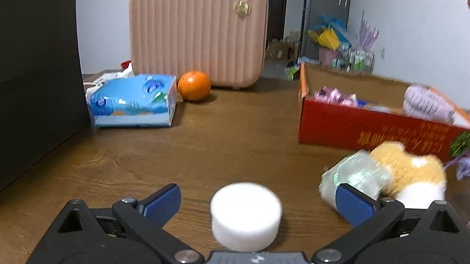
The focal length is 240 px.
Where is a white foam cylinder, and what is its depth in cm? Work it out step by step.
Pixel: (246, 211)
Edges: (211, 217), (281, 217)
Size in pixels = 281 - 211 = 70 px
Real size ≈ 5.6 cm
Distance = focal length · real size / size in pixels = 240 · 5.6 / 70 = 19.2 cm
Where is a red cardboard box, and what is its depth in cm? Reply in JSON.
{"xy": [329, 124], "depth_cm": 32.8}
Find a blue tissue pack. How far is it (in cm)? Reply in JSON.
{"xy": [141, 100], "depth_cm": 33.9}
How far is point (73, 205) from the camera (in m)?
0.076
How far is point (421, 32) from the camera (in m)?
1.173
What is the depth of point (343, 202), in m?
0.127
